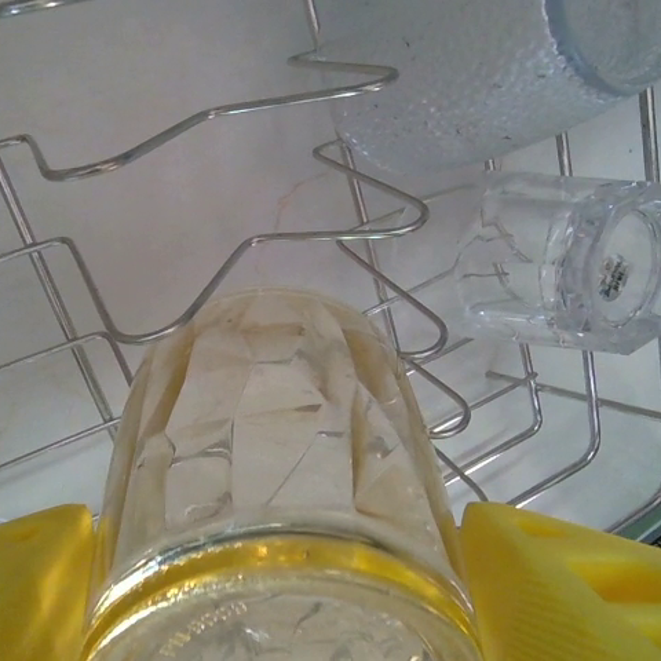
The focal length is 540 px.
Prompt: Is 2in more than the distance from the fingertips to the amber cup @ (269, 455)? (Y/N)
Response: Y

